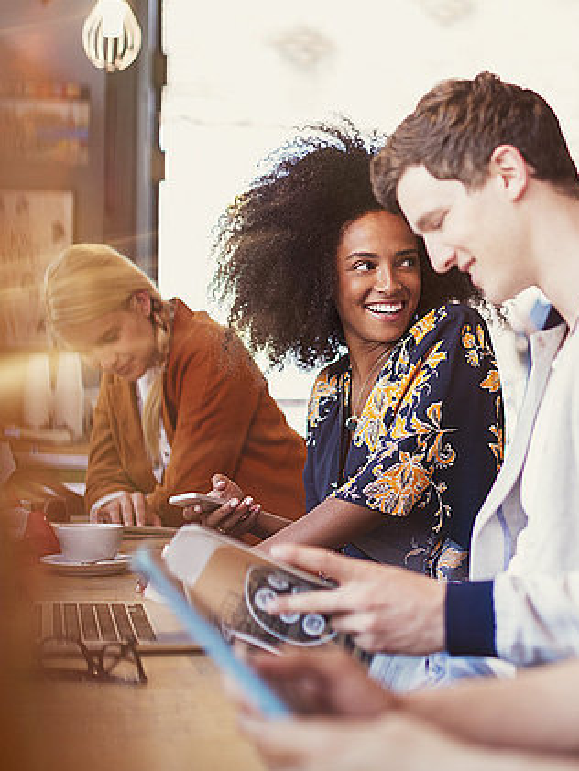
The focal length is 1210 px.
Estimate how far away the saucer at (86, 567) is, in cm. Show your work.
Endpoints: (43, 565), (129, 565)
Physical size ≈ 13.0 cm
Size in the image = 129 − 43 = 86 px
Distance = focal length × physical size / size in the image = 1210 × 13.0 / 86 = 182.9 cm
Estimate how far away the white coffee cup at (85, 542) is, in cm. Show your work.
Endpoints: (55, 535), (123, 535)
Physical size ≈ 10.2 cm
Size in the image = 123 − 55 = 68 px
Distance = focal length × physical size / size in the image = 1210 × 10.2 / 68 = 181.5 cm
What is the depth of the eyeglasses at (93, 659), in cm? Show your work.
Endpoints: (40, 658), (143, 663)
Physical size ≈ 10.8 cm
Size in the image = √((143 − 40)² + (663 − 658)²) = 103 px
Distance = focal length × physical size / size in the image = 1210 × 10.8 / 103 = 126.9 cm
